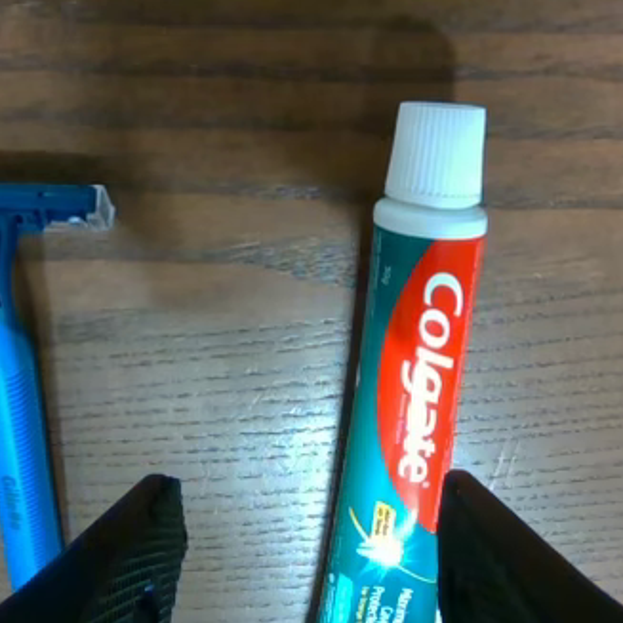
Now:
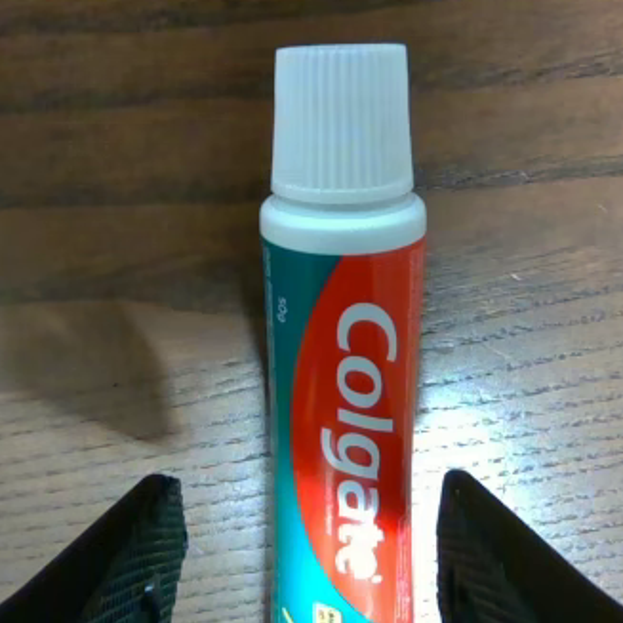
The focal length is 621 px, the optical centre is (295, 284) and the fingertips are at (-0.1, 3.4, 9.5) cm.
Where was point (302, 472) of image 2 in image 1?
[383, 394]
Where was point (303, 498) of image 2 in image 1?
[381, 414]
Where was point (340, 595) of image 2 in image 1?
[397, 495]
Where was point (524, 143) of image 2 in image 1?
[553, 181]
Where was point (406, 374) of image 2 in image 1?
[465, 327]
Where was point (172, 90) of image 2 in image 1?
[315, 123]
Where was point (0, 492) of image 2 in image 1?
[140, 408]
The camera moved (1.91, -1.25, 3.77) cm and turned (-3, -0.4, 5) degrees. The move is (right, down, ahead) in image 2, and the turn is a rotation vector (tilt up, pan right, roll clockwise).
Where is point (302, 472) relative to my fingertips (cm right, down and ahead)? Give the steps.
Same point in image 1: (383, 394)
Lens distortion: small
Corrected for the turn = (383, 394) rotated by (3, 0.4, -5) degrees = (395, 353)
Shift in y = 353 - 472 = -119 px
Pixels from centre = 353 - 284 = 69 px
Depth = (focal length * move down - pixels from centre * move ahead) / shift = (621 * (-1.25) - 69 * 3.77) / (-119) = (-776.25 - 260.13) / (-119) = -1036.38 / (-119) = 8.7 cm
Right of the camera = (x - centre x) * depth / focal length = (302 - 295) * 8.7 / 621 = 0.1 cm
Down from the camera = (y - centre y) * depth / focal length = (472 - 284) * 8.7 / 621 = 2.6 cm
Offset = (right, down, depth) - fingertips = (0.1, 2.6, 8.7) - (-0.1, 3.4, 9.5) = (0.2, -0.8, -0.8) cm
Is that point where the fingertips would close? yes
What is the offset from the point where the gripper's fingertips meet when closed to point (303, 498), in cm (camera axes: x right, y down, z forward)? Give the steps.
Same point in image 1: (381, 414)
Lens distortion: small
Corrected for the turn = (381, 414) rotated by (3, 0.4, -5) degrees = (394, 372)
Shift in y = 372 - 498 = -126 px
Pixels from centre = 372 - 284 = 88 px
Depth = (focal length * move down - pixels from centre * move ahead) / shift = (621 * (-1.25) - 88 * 3.77) / (-126) = (-776.25 - 331.76) / (-126) = -1108.01 / (-126) = 8.8 cm
Right of the camera = (x - centre x) * depth / focal length = (303 - 295) * 8.8 / 621 = 0.1 cm
Down from the camera = (y - centre y) * depth / focal length = (498 - 284) * 8.8 / 621 = 3.0 cm
Offset = (right, down, depth) - fingertips = (0.1, 3.0, 8.8) - (-0.1, 3.4, 9.5) = (0.2, -0.4, -0.7) cm
Is that point where the fingertips would close? yes
